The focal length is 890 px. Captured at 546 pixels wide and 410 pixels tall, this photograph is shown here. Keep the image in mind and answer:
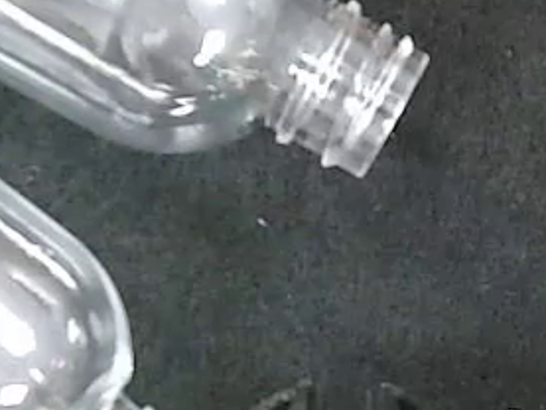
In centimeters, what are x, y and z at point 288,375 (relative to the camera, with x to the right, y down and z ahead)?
(0.2, 2.5, 13.0)

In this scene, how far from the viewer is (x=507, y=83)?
134 mm

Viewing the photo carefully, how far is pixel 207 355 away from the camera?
0.130 m

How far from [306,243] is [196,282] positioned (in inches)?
0.66

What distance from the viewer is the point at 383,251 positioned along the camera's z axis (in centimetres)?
13.2

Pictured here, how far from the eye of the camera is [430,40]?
0.135 meters

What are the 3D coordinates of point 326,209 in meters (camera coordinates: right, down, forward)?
(0.008, 0.001, 0.133)

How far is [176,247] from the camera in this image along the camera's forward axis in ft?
0.434

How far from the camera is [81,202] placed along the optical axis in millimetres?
134

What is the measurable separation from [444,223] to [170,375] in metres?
0.046

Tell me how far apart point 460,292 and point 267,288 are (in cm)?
2.9

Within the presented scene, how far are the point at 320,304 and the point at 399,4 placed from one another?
46mm

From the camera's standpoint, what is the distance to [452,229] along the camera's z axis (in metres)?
0.132

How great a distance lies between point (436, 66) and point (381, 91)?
2.2cm

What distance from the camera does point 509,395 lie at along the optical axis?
129 millimetres

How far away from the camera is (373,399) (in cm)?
12.4

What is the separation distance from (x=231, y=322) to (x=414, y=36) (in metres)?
0.050

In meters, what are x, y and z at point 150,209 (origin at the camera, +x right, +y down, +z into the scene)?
(-0.017, 0.001, 0.133)
